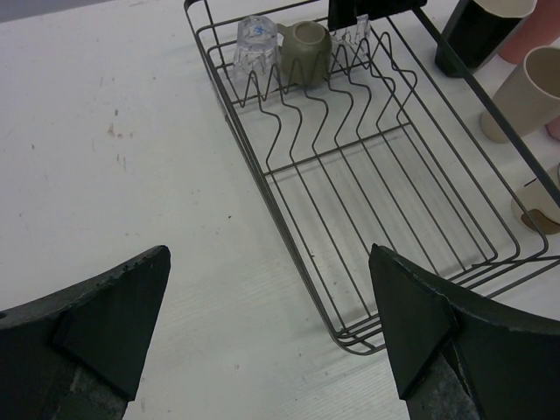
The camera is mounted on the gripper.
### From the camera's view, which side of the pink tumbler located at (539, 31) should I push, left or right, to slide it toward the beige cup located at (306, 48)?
right

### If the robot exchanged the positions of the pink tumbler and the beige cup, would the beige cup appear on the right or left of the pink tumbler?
right

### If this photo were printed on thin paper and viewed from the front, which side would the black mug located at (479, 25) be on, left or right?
right

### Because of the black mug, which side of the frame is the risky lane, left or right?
right

